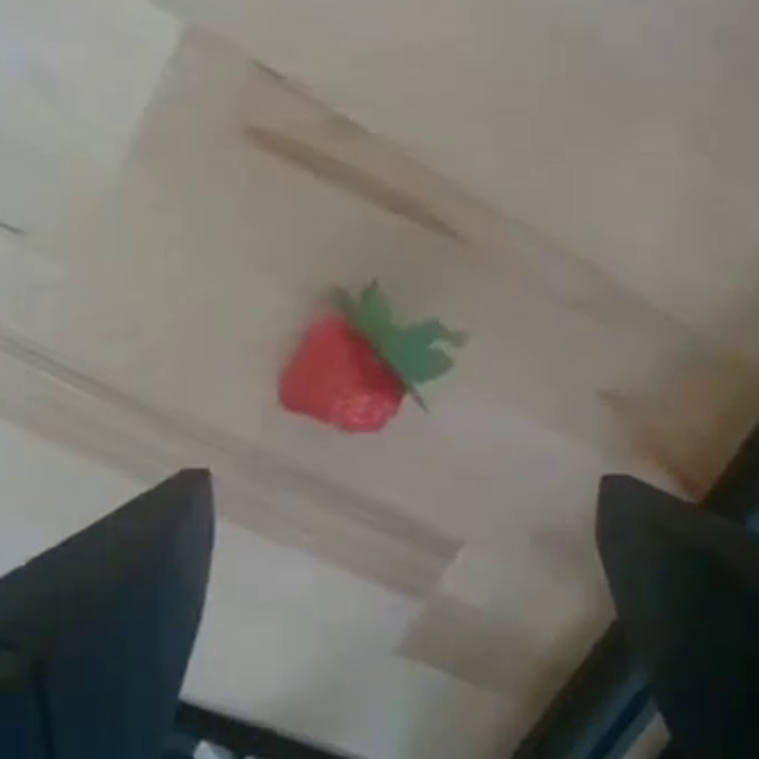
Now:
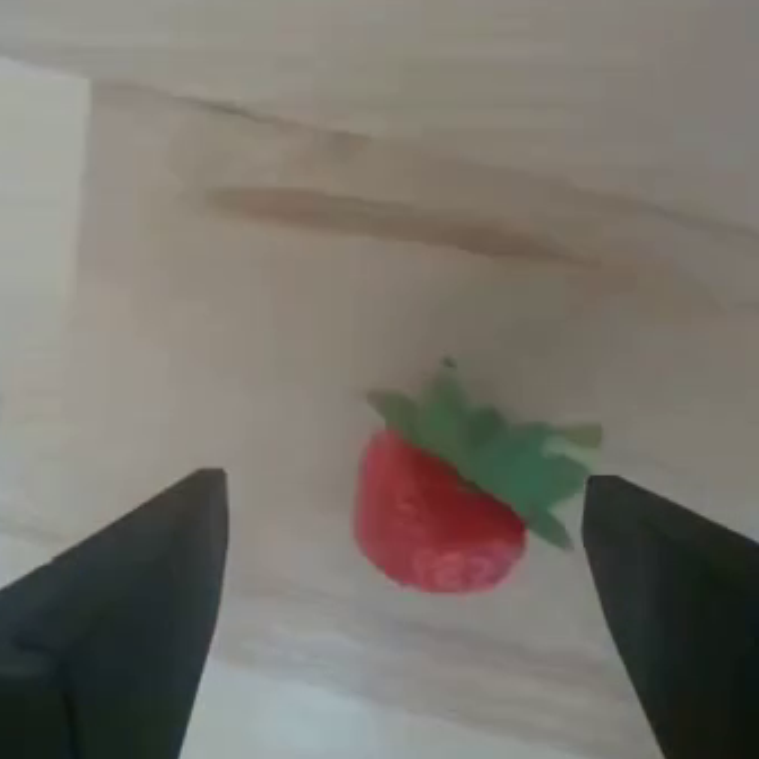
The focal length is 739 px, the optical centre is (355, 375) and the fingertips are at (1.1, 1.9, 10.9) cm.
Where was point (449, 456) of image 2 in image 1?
[373, 338]
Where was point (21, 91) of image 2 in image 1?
[127, 12]
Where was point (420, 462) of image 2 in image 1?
[351, 338]
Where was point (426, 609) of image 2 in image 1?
[307, 453]
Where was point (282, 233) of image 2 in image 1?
[287, 170]
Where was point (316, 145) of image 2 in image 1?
[326, 119]
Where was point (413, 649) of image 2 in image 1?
[287, 484]
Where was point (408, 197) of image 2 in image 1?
[373, 170]
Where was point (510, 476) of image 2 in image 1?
[406, 357]
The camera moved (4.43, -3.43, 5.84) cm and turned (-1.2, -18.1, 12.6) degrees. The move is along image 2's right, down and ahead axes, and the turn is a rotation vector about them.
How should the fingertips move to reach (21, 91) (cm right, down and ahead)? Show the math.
In image 1: (127, 12)
Lens distortion: small
With the camera's turn undone = (127, 12) rotated by (1.2, 18.1, -12.6) degrees = (294, 46)
Parallax in x = 294 - 21 = 273 px
Pixels from centre = 294 - 355 = -61 px
Depth = (focal length * move right - pixels from centre * move ahead) / parallax = (739 * 4.43 - (-61) * 5.84) / 273 = (3273.77 - (-356.24)) / 273 = 3630.01 / 273 = 13.3 cm
Right of the camera = (x - centre x) * depth / focal length = (21 - 355) * 13.3 / 739 = -6.0 cm
Down from the camera = (y - centre y) * depth / focal length = (91 - 375) * 13.3 / 739 = -5.1 cm
Offset = (right, down, depth) - fingertips = (-6.0, -5.1, 13.3) - (1.1, 1.9, 10.9) = (-7.1, -7.0, 2.4) cm
Between the fingers? no
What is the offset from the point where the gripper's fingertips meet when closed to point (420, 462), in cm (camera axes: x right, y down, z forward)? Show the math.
In image 1: (351, 338)
Lens distortion: small
With the camera's turn undone = (351, 338) rotated by (1.2, 18.1, -12.6) degrees = (580, 296)
Parallax in y = 296 - 462 = -166 px
Pixels from centre = 296 - 375 = -79 px
Depth = (focal length * move down - pixels from centre * move ahead) / parallax = (739 * (-3.43) - (-79) * 5.84) / (-166) = (-2534.77 - (-461.36)) / (-166) = -2073.41 / (-166) = 12.5 cm
Right of the camera = (x - centre x) * depth / focal length = (420 - 355) * 12.5 / 739 = 1.1 cm
Down from the camera = (y - centre y) * depth / focal length = (462 - 375) * 12.5 / 739 = 1.5 cm
Offset = (right, down, depth) - fingertips = (1.1, 1.5, 12.5) - (1.1, 1.9, 10.9) = (0.0, -0.4, 1.6) cm
Between the fingers? no
